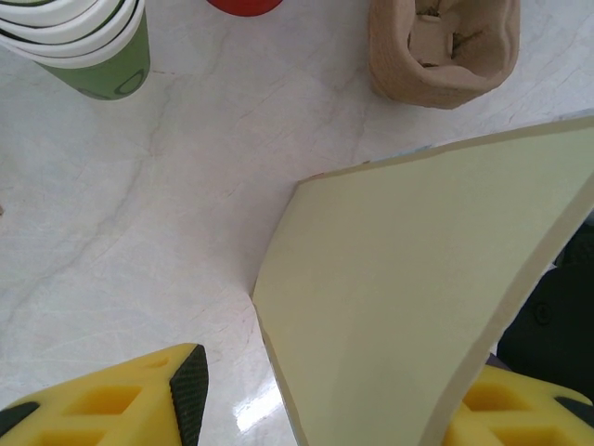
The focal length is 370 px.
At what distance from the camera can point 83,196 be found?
0.940 ft

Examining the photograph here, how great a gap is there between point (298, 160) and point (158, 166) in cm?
11.9

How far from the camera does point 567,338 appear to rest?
3.56 inches

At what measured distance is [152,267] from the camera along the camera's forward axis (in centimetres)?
29.8

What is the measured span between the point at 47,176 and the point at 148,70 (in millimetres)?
115

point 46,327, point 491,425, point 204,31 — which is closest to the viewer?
point 491,425

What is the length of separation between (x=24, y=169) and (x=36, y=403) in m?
0.279

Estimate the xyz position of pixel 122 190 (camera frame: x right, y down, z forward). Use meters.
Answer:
(-0.136, -0.028, 0.293)

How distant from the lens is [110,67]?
0.217 metres

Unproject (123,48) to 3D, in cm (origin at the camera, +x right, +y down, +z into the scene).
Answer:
(-9.7, -10.1, 20.8)

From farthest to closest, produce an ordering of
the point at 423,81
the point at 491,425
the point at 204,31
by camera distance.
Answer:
1. the point at 204,31
2. the point at 423,81
3. the point at 491,425

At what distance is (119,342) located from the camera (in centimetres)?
29.3

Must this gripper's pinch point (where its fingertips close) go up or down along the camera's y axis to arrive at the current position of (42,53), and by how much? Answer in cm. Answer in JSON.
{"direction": "up", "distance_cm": 11.9}

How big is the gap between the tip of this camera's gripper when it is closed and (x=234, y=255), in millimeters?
226

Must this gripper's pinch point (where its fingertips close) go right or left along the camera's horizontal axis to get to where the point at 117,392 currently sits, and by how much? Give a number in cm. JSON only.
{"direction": "left", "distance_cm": 3.4}

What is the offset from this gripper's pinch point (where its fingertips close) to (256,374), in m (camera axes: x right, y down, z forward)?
(-0.031, 0.096, 0.225)

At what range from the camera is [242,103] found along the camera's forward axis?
314mm

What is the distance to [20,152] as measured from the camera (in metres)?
0.276

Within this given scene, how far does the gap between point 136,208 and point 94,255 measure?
0.163ft

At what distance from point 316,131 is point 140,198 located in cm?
16.2

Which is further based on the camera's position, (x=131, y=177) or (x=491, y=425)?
(x=131, y=177)

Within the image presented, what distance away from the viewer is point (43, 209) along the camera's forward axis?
0.918 feet

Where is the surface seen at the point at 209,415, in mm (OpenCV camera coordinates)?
(-70, 163, 309)

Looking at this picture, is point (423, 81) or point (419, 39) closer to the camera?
point (423, 81)

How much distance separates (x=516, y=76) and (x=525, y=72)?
0.53 inches

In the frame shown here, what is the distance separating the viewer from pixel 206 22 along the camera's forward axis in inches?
12.10

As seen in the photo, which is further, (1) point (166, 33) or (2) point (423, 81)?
(1) point (166, 33)
